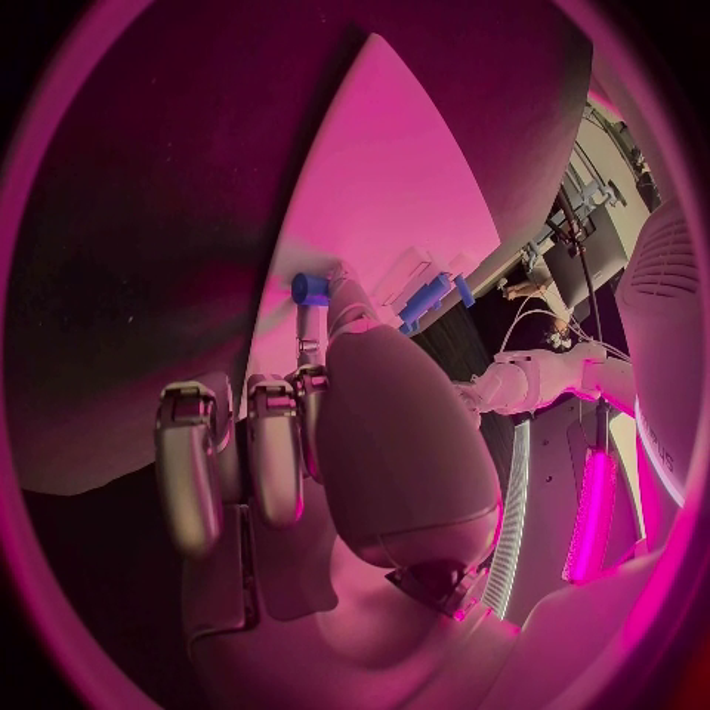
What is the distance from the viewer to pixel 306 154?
0.183 ft

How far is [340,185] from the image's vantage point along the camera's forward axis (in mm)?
70

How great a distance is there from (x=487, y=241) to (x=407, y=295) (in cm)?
16.6

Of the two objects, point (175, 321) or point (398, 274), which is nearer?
point (175, 321)

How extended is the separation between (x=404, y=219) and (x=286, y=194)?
7.4 cm

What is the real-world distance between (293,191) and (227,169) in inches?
1.04

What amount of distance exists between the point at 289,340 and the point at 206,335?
0.073 metres

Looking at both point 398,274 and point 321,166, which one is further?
point 398,274

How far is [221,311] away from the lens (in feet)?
0.313

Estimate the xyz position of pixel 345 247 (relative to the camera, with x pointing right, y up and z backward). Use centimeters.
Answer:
(-0.2, 4.8, -10.6)

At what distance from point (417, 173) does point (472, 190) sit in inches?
2.64

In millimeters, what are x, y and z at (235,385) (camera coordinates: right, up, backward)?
(-112, -24, -178)

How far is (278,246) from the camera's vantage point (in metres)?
0.081

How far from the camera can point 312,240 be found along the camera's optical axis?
3.50 inches

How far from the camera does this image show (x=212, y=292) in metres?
0.082

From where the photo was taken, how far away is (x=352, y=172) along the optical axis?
0.067 m

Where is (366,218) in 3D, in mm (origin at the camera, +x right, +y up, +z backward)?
(9, 57, -94)

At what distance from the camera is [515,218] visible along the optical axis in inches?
8.62

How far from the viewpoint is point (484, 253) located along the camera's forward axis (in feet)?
0.860

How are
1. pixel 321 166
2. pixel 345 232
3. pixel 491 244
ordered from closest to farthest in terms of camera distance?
pixel 321 166 → pixel 345 232 → pixel 491 244

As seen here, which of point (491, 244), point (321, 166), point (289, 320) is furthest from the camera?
point (491, 244)

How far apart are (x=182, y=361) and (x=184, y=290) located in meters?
0.054

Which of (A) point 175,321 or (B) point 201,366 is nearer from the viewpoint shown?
(A) point 175,321
